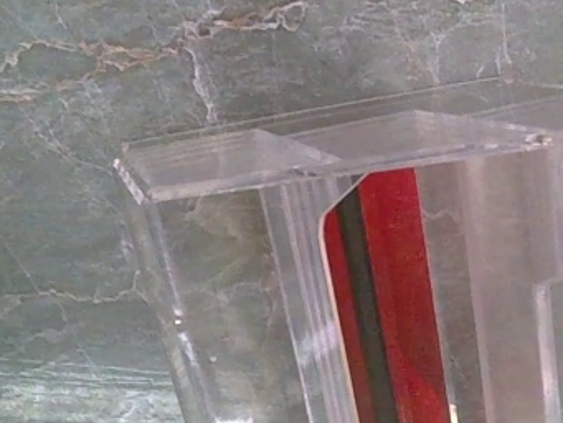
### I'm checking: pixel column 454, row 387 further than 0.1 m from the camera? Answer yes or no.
Yes.

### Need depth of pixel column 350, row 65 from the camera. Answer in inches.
Depth: 5.8 in.

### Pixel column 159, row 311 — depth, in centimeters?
I'd estimate 16.5 cm.

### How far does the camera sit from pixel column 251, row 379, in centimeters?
It's 16.9 cm away.

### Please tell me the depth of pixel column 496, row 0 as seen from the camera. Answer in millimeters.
The camera is 141 mm from pixel column 496, row 0.

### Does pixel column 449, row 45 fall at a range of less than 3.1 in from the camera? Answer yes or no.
No.

